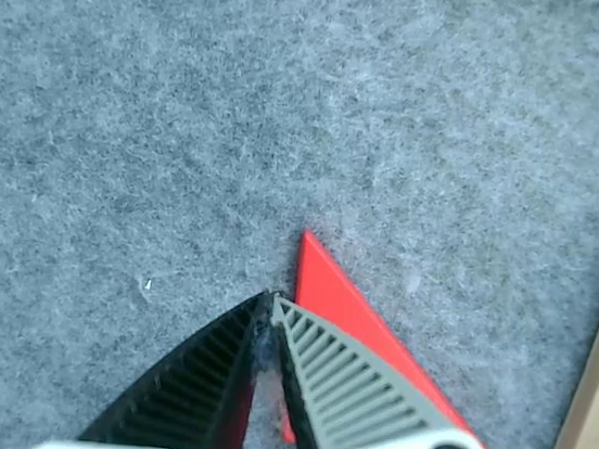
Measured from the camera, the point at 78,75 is 14.9 cm away.
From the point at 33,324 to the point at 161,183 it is 6.1 cm.
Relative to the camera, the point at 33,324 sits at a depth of 15.4 cm.
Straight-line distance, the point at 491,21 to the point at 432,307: 9.0 cm.
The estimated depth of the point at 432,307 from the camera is 15.7 cm.
